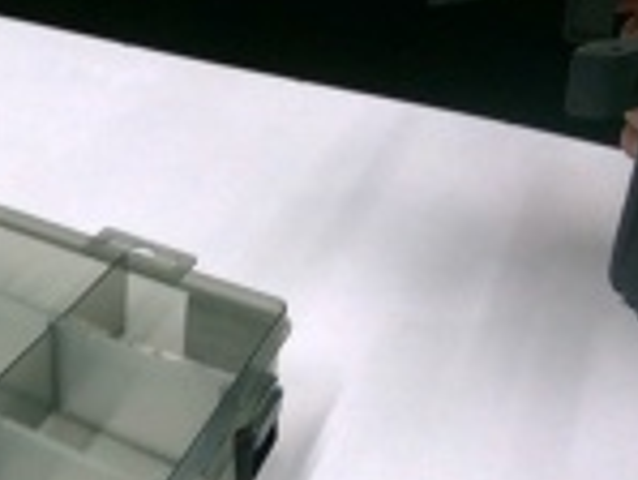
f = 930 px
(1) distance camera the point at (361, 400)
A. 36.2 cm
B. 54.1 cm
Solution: A. 36.2 cm
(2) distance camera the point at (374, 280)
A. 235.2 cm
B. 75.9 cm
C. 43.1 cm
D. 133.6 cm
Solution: C. 43.1 cm
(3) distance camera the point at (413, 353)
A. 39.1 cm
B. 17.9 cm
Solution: A. 39.1 cm
